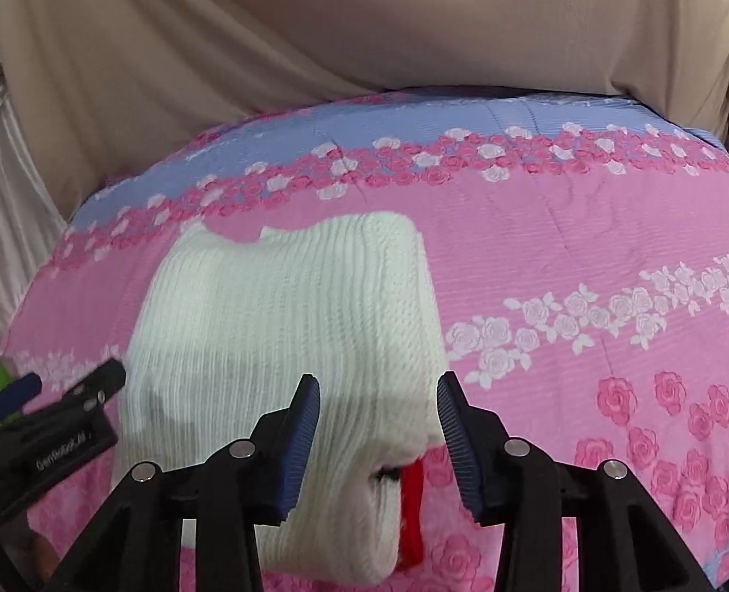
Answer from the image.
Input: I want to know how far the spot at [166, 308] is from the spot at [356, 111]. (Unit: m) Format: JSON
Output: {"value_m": 0.490}
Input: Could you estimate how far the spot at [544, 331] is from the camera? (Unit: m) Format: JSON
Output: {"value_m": 0.243}
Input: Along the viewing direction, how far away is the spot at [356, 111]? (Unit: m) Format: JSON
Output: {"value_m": 0.554}
